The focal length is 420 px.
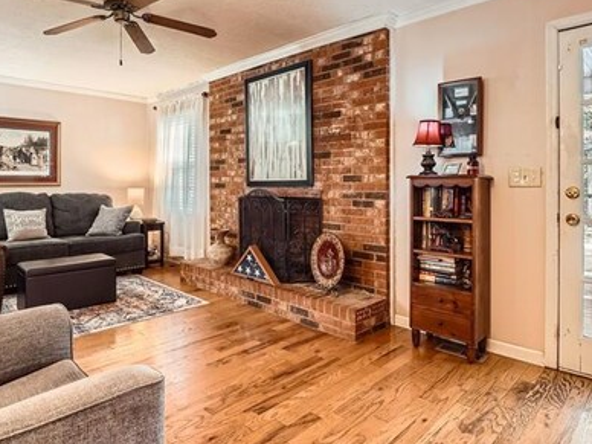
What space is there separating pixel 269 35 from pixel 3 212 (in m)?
3.45

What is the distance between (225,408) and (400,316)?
1689 mm

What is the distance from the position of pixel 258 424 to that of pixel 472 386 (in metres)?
1.21

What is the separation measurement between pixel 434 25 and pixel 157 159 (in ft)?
13.2

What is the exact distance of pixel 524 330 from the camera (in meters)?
2.81

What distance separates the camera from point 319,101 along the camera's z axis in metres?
3.59

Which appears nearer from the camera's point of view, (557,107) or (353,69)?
(557,107)

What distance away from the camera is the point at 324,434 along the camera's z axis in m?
1.95

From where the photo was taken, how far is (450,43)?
2.92 meters

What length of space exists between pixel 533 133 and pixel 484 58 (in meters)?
0.59

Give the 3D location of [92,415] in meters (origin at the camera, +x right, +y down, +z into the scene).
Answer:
(-0.45, 0.42, 0.90)

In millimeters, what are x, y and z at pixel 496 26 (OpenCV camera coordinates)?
(1286, -1279, 2736)

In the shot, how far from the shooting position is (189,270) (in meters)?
4.38

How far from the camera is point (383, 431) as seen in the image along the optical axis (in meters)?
2.00

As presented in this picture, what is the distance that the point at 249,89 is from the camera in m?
4.18

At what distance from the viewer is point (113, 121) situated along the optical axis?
5.58 meters

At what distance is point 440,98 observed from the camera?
2968mm

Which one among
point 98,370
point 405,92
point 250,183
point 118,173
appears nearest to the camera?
point 98,370

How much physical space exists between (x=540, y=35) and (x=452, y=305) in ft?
5.69

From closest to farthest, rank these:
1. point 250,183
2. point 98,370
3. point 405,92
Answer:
point 98,370, point 405,92, point 250,183

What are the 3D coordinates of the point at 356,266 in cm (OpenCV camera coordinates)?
(47, 34, 350)

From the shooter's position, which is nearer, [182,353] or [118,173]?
[182,353]

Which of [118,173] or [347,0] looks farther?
[118,173]
